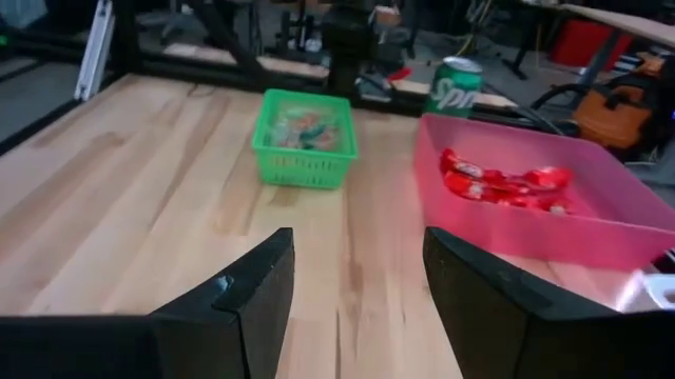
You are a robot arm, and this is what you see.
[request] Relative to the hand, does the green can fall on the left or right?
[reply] right
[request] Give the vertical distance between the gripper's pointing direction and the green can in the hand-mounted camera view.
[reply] 3.0 centimeters up
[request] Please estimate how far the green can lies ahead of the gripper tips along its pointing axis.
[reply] 38.2 centimeters
